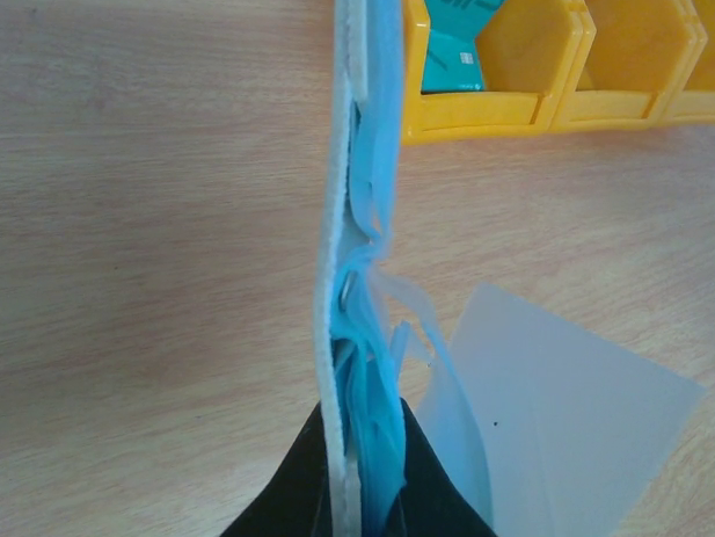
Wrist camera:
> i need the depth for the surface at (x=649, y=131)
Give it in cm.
40.4
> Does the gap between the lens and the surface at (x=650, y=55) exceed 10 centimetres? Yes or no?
yes
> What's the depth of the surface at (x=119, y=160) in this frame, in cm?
22.5
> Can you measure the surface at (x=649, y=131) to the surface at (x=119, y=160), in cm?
42.9
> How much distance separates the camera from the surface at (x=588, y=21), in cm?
26.9
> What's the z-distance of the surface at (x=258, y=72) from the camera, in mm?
269
